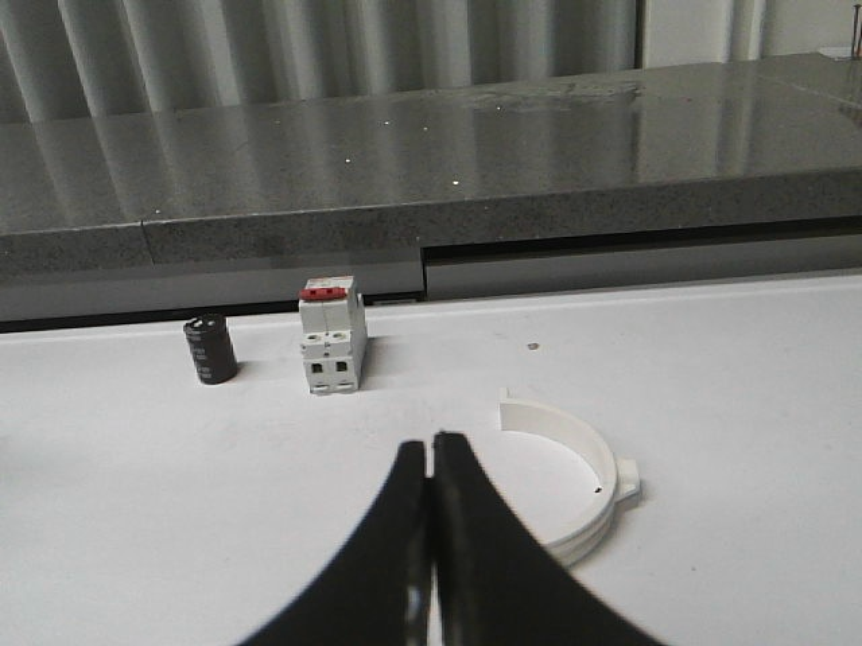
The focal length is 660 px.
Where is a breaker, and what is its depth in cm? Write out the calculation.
Location: (330, 302)
Endpoints: (330, 277), (337, 392)
Apparent span = √((337 - 330)² + (392 - 277)²) = 115 px
True span ≈ 8.5 cm
Distance from the camera = focal length × true span / apparent span = 660 × 8.5 / 115 = 48.8 cm
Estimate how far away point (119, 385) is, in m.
0.520
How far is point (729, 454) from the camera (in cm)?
38.5
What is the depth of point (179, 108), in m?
1.075
